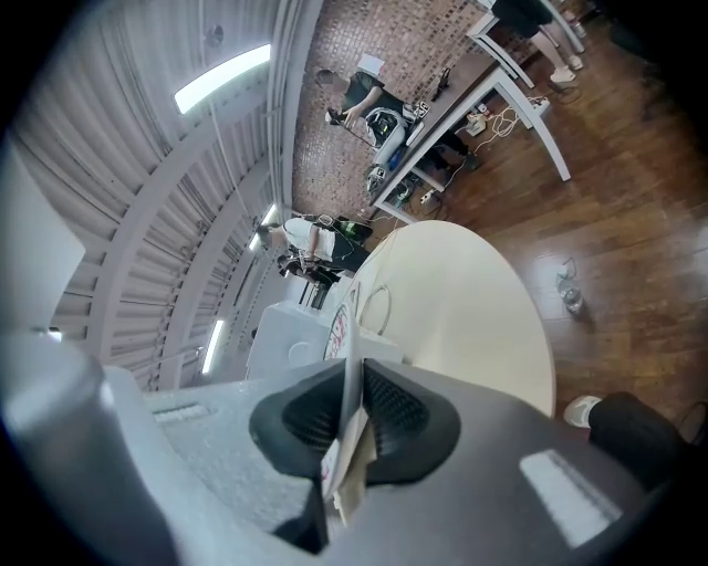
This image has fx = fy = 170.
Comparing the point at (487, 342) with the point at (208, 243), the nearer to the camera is the point at (487, 342).
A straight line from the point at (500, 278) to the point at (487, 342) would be 8.2 cm long.
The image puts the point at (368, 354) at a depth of 25.5 cm.
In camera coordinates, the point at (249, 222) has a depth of 357.7 cm.
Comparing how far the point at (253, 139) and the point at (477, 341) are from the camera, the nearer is the point at (477, 341).
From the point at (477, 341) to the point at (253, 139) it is 380.7 cm.
